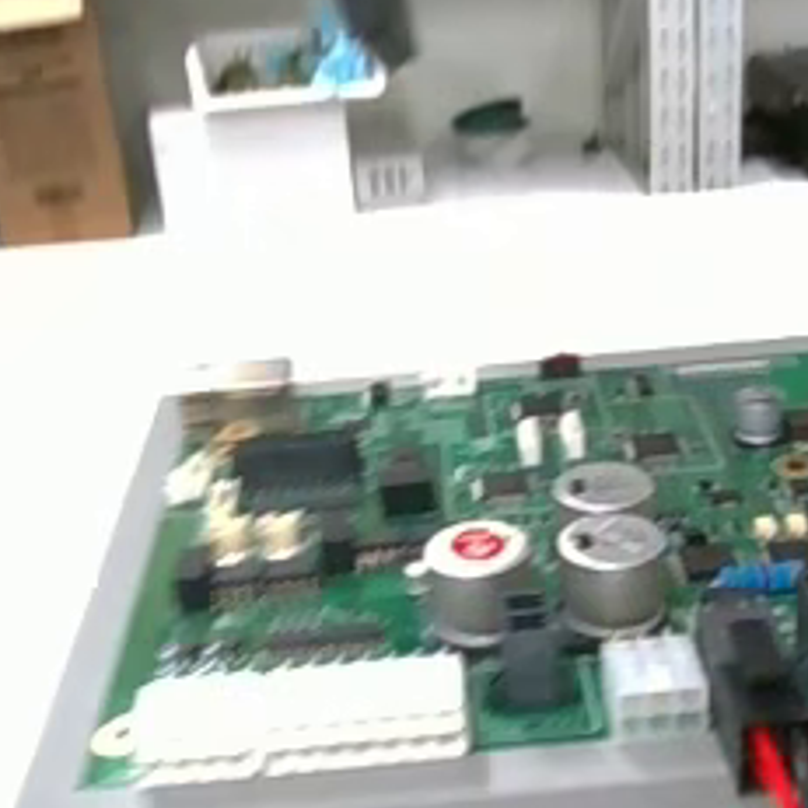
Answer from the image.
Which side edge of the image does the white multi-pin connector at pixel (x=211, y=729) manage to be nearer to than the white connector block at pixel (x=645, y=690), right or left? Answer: left
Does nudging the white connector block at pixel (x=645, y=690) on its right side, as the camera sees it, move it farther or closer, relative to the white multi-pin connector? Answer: closer
